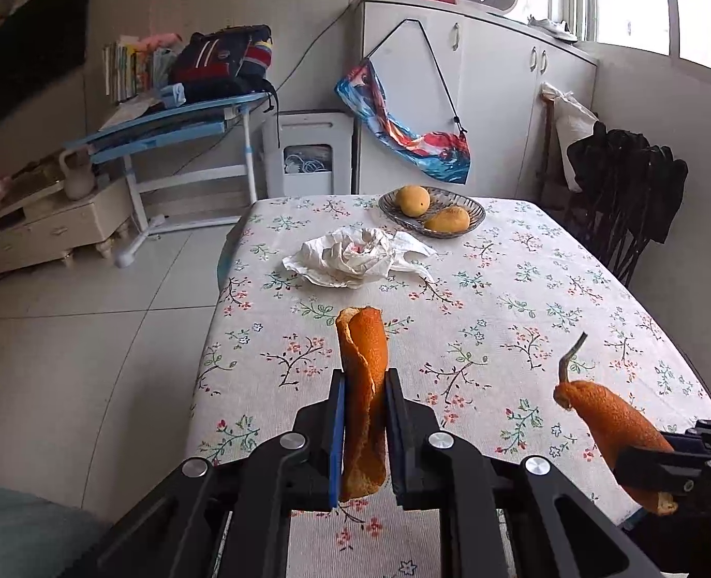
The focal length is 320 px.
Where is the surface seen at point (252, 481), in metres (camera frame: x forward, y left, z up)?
(0.060, 0.024, -0.044)

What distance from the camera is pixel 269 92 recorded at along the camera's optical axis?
956 mm

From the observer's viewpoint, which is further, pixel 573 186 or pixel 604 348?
pixel 573 186

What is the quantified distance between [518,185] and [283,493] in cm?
165.9

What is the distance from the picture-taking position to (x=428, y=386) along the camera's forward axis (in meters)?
0.221

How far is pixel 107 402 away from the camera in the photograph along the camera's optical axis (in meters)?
0.616

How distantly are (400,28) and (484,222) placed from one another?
1.009m

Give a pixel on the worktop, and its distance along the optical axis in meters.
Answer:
(595, 293), 0.313 meters

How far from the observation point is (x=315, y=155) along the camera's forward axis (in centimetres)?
122.5

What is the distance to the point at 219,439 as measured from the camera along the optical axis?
0.177 metres

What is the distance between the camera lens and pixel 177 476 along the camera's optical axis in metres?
0.059

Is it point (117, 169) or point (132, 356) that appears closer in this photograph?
point (132, 356)

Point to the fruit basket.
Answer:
(471, 216)

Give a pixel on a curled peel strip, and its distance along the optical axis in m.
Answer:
(359,376), 0.110 m

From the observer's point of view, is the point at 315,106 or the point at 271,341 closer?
the point at 271,341

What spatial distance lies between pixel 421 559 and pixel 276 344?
7.45 inches

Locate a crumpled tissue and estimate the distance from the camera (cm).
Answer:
[352,260], 29.6 cm

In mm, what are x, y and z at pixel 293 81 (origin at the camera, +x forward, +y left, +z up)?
(1193, 281, 929)

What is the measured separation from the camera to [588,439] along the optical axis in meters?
0.171

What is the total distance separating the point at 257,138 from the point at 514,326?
1.251 metres

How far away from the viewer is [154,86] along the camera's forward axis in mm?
959
